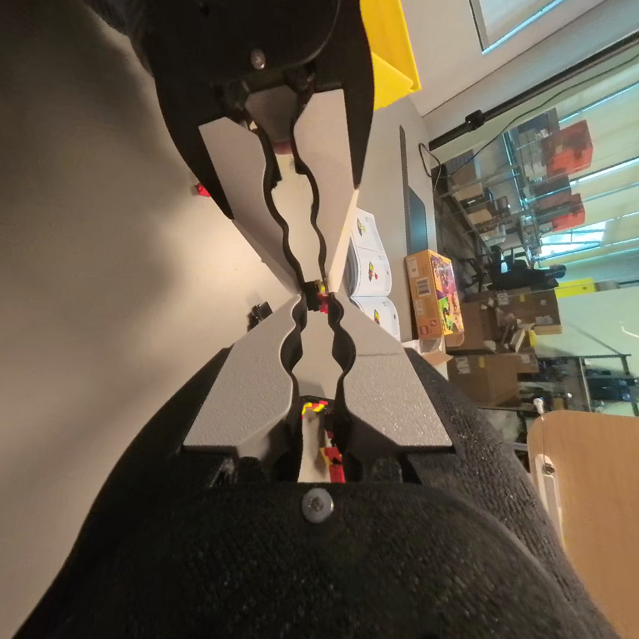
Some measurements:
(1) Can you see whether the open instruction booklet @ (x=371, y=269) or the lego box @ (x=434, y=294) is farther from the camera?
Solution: The lego box.
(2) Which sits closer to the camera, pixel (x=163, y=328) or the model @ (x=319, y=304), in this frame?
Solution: The model @ (x=319, y=304).
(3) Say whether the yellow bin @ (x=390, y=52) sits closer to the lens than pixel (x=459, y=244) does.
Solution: Yes.
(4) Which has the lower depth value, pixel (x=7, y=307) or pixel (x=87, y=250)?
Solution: Pixel (x=7, y=307).
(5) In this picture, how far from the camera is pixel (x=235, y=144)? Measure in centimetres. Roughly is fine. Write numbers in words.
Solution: Twelve centimetres.
